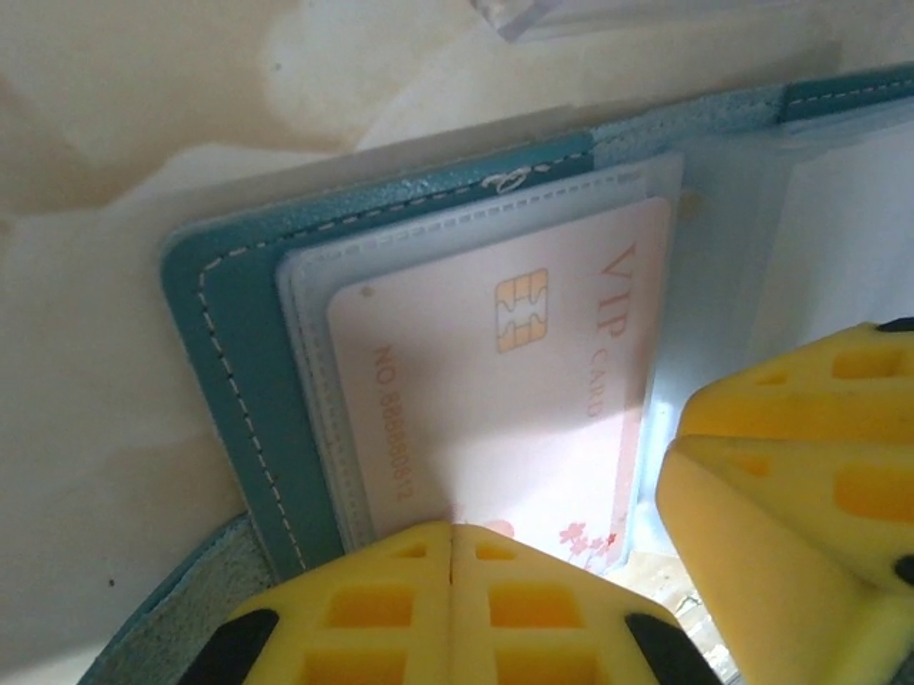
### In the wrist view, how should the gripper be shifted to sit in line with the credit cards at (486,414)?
Right: 5 millimeters / up: 26 millimeters

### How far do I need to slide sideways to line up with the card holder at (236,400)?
Left: 26 millimeters

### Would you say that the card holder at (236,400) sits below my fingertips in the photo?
No

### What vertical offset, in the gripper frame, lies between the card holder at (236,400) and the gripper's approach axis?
Up: 37 millimeters

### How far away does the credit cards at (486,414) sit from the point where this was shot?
84 millimeters

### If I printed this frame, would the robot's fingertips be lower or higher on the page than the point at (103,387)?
Lower

